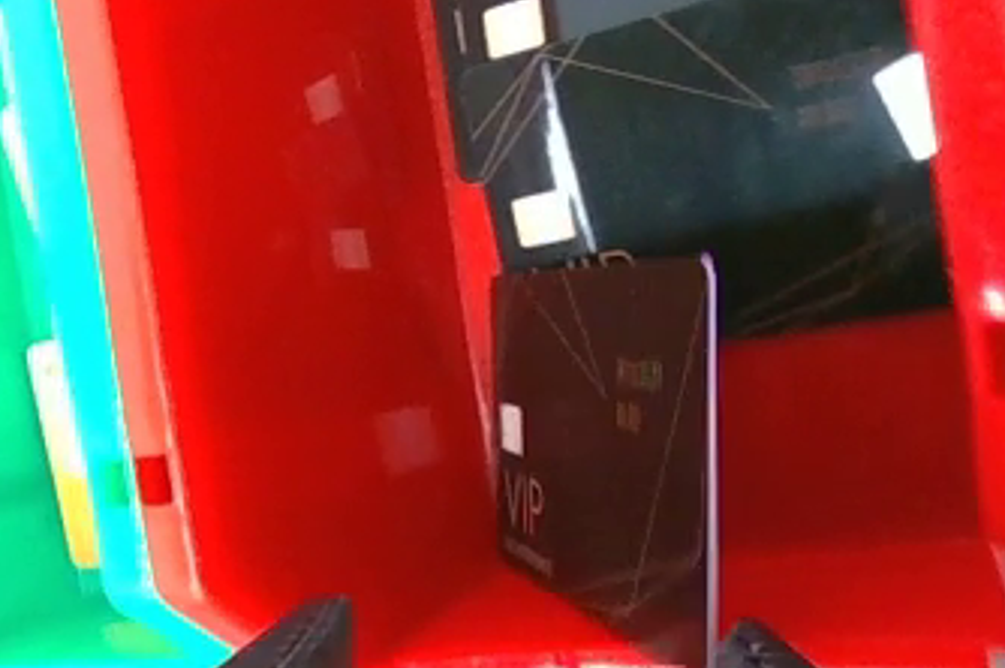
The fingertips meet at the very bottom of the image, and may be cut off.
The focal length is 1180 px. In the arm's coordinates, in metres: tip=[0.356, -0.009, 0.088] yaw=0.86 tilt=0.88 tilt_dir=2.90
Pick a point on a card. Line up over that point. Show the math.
Card: at (609, 347)
Where the gripper would land: (624, 597)
Offset right in the image ≈ -0.007 m
Offset up in the image ≈ 0.036 m
Image right, in the arm's axes = (cos(yaw), sin(yaw)) = (cos(0.86), sin(0.86)) = (0.652, 0.758)
Image up, in the arm's axes = (-sin(yaw), cos(yaw)) = (-0.758, 0.652)
Move = offset right · image right + offset up · image up = -0.007 · (0.652, 0.758) + 0.036 · (-0.758, 0.652) = (-0.032, 0.018) m
New position = tip + move = (0.356, -0.009) + (-0.032, 0.018) = (0.324, 0.009) m
Length of the move = √((-0.032)² + 0.018²) = 0.037 m
Lined up already (within 0.02 m)? 0.037 ≥ 0.02, so no
